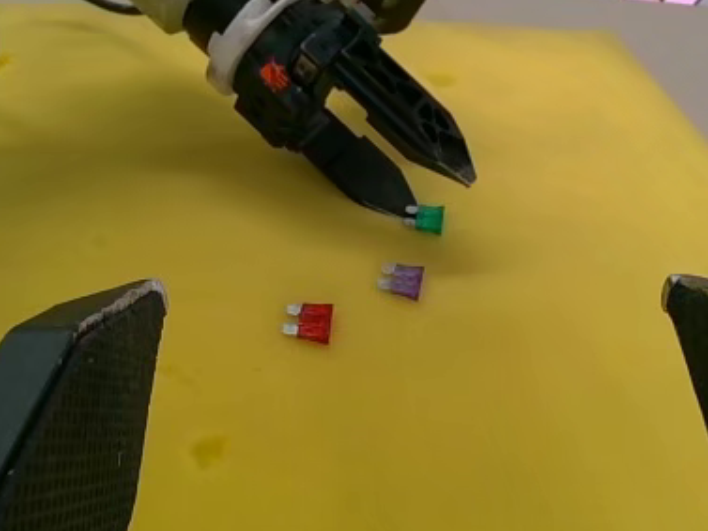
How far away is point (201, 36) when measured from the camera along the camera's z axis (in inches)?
13.07

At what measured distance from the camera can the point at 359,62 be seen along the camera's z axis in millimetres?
308

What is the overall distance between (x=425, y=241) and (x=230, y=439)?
13.5 cm

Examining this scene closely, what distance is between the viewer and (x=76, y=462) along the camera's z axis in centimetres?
7.1

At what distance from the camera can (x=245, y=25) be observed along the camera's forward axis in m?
0.309

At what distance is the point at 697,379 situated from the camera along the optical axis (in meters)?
0.096

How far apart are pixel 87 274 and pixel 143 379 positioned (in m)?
0.205

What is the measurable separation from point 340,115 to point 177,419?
0.195 meters

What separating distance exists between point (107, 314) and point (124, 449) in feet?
0.053

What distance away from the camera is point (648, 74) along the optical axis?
548 mm

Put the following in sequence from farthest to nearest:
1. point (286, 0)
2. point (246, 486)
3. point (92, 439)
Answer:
1. point (286, 0)
2. point (246, 486)
3. point (92, 439)

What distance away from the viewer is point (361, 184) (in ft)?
1.134

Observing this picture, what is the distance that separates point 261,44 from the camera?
0.311 m

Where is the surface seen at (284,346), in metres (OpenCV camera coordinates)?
(-0.026, 0.030, 0.280)

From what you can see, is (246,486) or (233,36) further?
(233,36)

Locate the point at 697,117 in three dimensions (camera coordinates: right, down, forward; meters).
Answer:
(0.240, -0.103, 0.516)

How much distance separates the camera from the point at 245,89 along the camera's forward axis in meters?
0.323

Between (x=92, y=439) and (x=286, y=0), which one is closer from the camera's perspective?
(x=92, y=439)

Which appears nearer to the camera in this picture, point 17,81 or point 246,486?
point 246,486

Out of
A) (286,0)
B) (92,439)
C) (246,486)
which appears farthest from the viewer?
(286,0)

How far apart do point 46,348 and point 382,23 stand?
0.321 meters

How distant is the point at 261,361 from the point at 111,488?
0.191 meters

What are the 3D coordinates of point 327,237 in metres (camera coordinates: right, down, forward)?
(-0.011, -0.012, 0.327)
